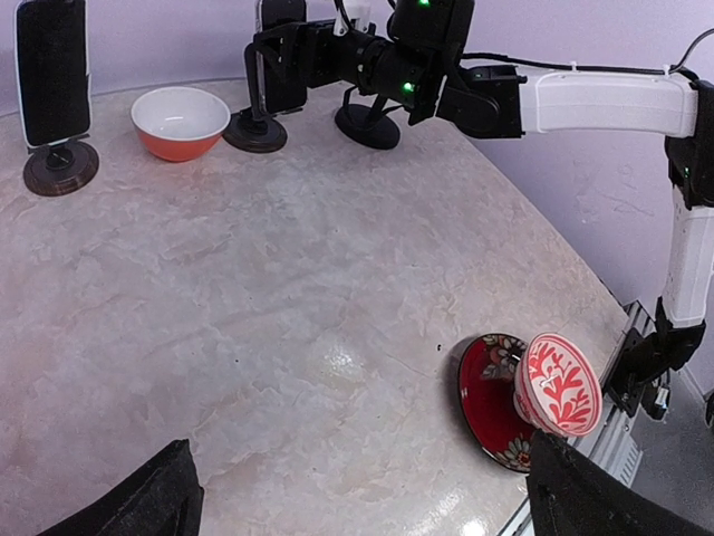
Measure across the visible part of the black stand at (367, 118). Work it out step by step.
Actual size ≈ 10.6 cm
Edge pixels: (339, 109), (399, 129)
Apparent size = sqrt((399 - 339)^2 + (129 - 109)^2) = 63 px
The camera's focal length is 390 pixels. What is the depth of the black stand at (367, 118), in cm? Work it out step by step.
Depth = focal length * actual size / apparent size = 390 * 10.6 / 63 = 65.6 cm
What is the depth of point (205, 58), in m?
0.549
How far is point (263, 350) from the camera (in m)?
0.325
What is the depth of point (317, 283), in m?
0.391
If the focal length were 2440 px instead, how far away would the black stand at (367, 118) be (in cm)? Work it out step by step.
Depth = focal length * actual size / apparent size = 2440 * 10.6 / 63 = 410.5 cm
